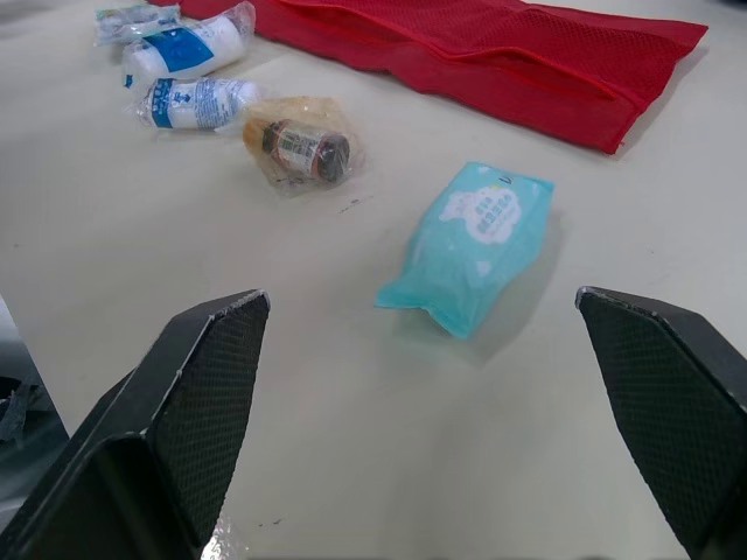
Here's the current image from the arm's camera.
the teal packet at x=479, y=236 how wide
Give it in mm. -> Around 45 mm across.
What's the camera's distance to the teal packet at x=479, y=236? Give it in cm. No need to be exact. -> 18 cm.
